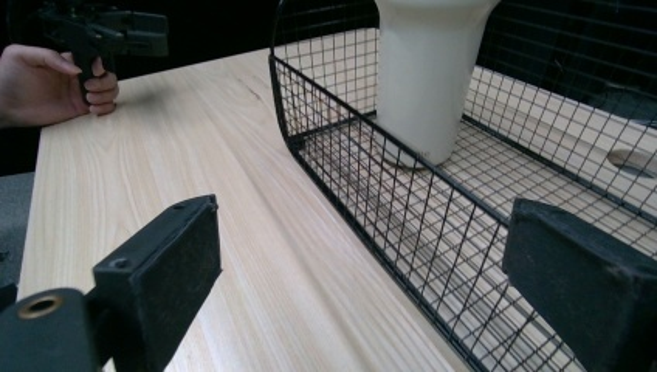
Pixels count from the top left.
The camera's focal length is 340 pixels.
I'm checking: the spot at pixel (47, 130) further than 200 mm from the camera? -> Yes
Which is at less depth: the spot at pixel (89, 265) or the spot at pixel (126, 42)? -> spot at pixel (89, 265)
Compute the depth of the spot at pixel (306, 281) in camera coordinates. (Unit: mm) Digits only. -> 236
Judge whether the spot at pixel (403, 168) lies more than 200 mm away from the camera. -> Yes
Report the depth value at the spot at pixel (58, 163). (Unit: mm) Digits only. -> 363
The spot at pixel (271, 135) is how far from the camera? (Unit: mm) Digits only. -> 392
